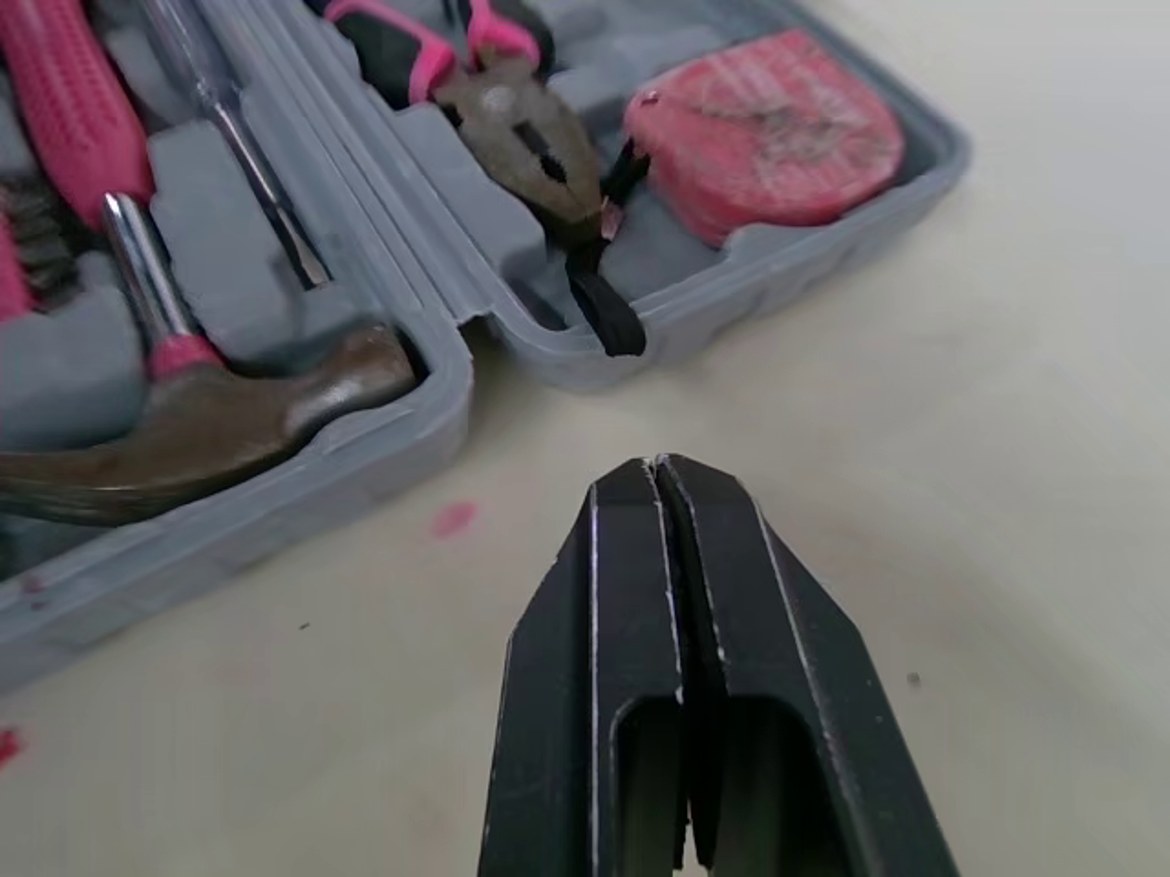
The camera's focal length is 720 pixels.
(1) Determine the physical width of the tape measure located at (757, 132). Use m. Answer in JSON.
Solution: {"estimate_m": 0.058}
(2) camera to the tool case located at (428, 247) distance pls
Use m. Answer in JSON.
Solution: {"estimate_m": 0.146}
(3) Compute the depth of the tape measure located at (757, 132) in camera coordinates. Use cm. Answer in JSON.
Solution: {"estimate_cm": 16.6}
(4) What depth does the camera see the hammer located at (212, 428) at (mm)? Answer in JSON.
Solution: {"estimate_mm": 125}
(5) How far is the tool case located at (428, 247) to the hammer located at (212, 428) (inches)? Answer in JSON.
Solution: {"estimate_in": 2.1}
